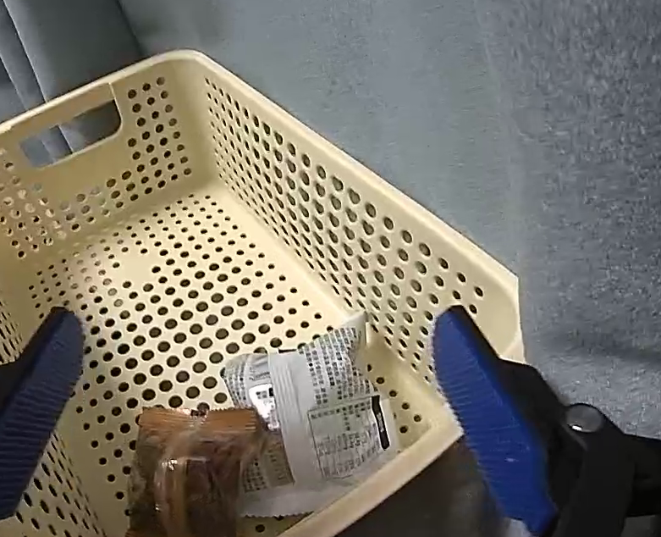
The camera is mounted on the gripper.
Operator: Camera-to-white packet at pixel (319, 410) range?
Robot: 22.2 centimeters.
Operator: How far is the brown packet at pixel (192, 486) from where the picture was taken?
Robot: 19.9 centimeters.
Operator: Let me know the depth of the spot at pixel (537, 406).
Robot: 8.8 centimeters.
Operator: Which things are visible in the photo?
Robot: A perforated plastic basket, two packets, a pair of blue and black gripper jaws and grey fabric are visible.
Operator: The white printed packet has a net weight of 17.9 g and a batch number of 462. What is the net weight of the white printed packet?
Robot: The net weight of the white printed packet is 17.9 g.
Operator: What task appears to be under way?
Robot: Placing or picking up packaged items
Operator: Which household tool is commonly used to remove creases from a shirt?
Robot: A clothes iron
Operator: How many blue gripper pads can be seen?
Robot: Two blue gripper pads can be seen.
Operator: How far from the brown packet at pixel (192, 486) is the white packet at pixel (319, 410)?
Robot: 6.3 centimeters.
